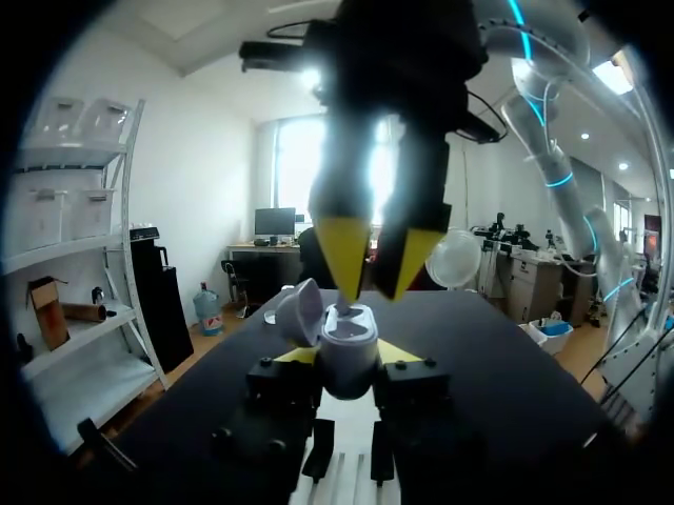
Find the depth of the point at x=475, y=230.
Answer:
It's about 203 centimeters away.
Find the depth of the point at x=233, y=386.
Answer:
It's about 26 centimeters away.
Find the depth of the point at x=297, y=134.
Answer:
It's about 273 centimeters away.
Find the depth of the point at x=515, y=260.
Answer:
It's about 161 centimeters away.
